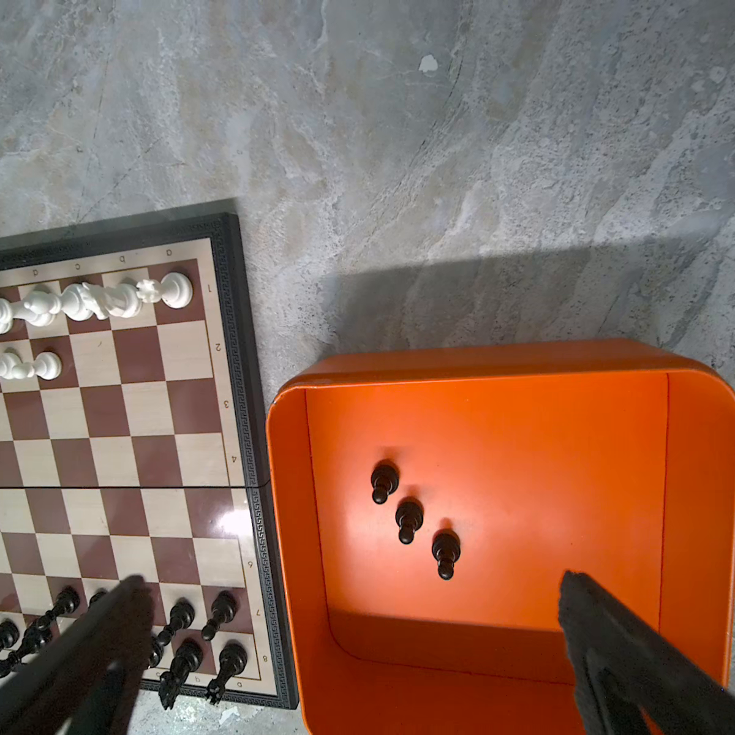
Would the orange tray at 563,450 have to move leftward in the picture to reach its centre?
Yes.
If the robot grabbed at the view's centre and missed the board at 85,478, which way should the next attempt move, left or right?
Left.
